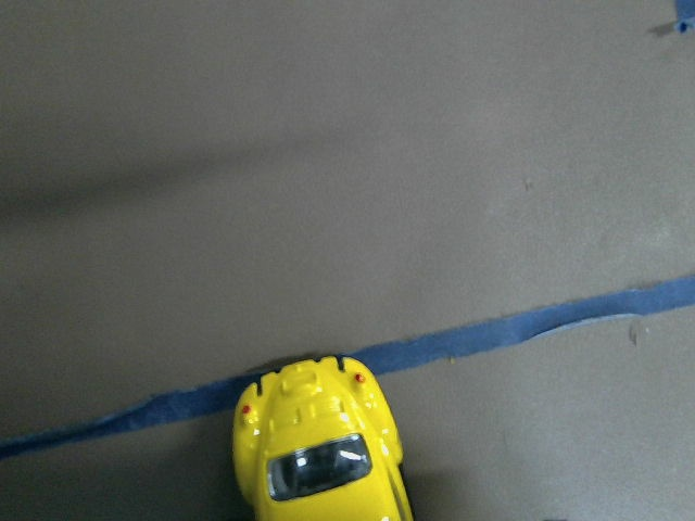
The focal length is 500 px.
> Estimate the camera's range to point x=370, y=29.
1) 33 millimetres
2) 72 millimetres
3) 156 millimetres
3
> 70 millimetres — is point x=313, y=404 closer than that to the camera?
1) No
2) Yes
1
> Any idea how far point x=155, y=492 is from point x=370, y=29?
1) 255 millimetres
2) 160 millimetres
2
